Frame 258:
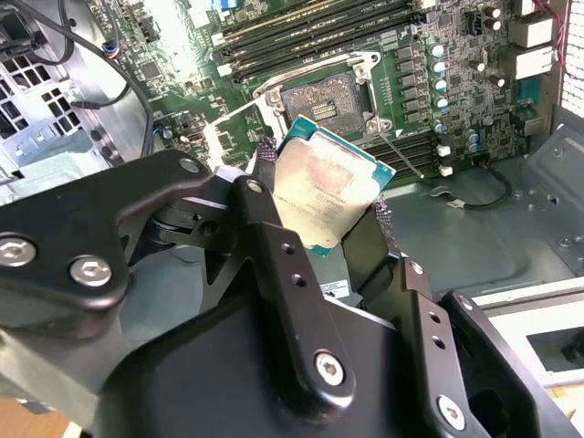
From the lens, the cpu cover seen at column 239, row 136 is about 0.314 m away.
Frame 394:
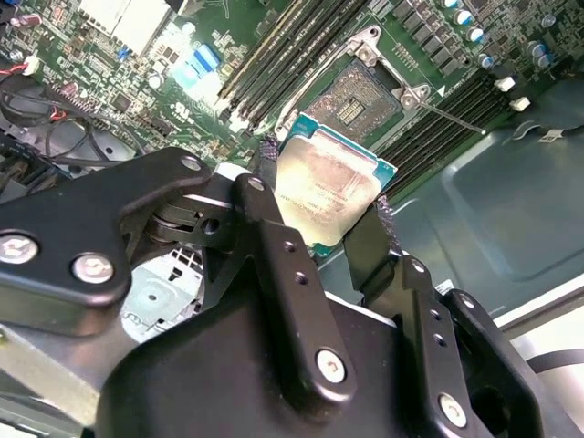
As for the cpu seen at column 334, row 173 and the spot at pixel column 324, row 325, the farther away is the cpu seen at column 334, row 173.
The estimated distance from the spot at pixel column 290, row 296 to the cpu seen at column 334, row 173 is 0.078 m.
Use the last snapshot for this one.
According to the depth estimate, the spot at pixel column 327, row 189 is 0.144 m from the camera.
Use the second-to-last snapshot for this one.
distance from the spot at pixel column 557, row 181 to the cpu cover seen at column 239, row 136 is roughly 0.239 m
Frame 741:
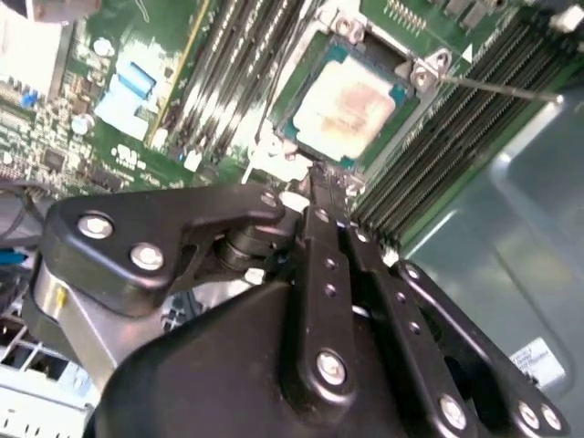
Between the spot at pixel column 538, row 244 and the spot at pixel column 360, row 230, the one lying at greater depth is the spot at pixel column 538, row 244.
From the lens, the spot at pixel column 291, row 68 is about 0.182 m away.
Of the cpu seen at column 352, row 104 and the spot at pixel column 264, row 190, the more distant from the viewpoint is the cpu seen at column 352, row 104.
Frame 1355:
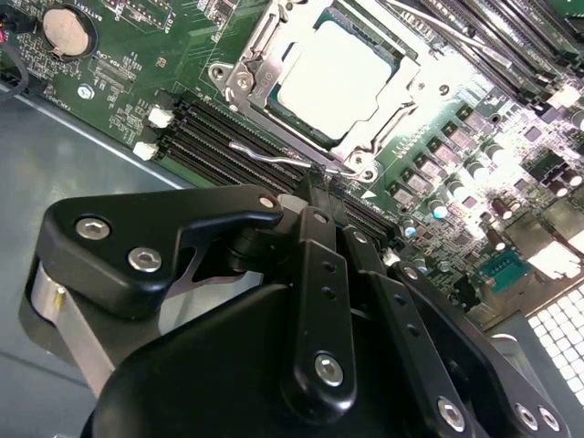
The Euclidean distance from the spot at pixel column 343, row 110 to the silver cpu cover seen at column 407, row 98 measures 0.032 m.
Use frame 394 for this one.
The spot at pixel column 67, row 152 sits 0.288 m from the camera.
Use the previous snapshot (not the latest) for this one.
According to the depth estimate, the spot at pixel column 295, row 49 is 0.177 m from the camera.
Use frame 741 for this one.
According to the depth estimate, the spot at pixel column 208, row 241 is 0.100 m from the camera.
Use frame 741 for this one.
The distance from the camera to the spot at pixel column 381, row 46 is 0.175 m.
